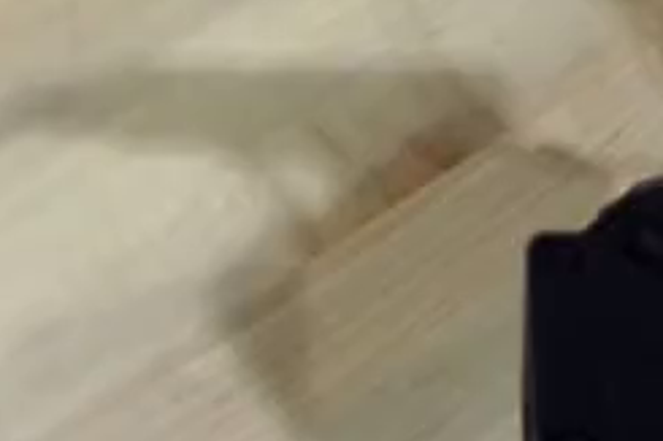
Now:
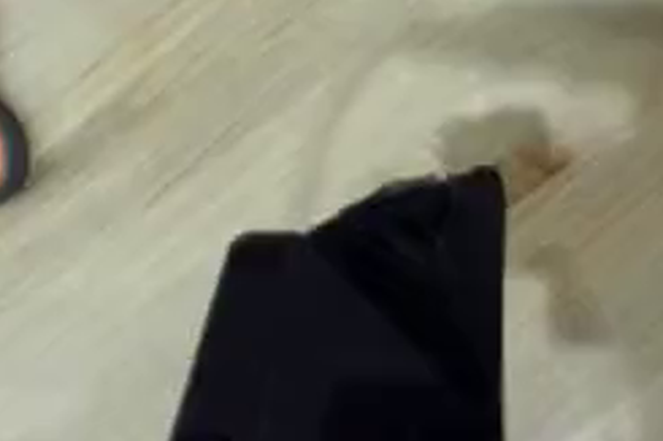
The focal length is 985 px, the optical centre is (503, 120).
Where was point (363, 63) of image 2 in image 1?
[241, 25]
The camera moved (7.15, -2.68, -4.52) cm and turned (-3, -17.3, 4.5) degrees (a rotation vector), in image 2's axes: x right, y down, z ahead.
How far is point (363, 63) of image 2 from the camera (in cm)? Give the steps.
Same point in image 1: (241, 25)
Lens distortion: small
Without the rotation = (241, 25) rotated by (3, 17.3, -4.5) degrees = (535, -15)
Disparity in x = 535 - 363 = 172 px
Pixels from centre = 535 - 503 = 32 px
Depth = (focal length * move right - pixels from centre * move ahead) / disparity = (985 * 7.15 - 32 * (-4.52)) / 172 = (7042.75 - (-144.64)) / 172 = 7187.39 / 172 = 41.8 cm
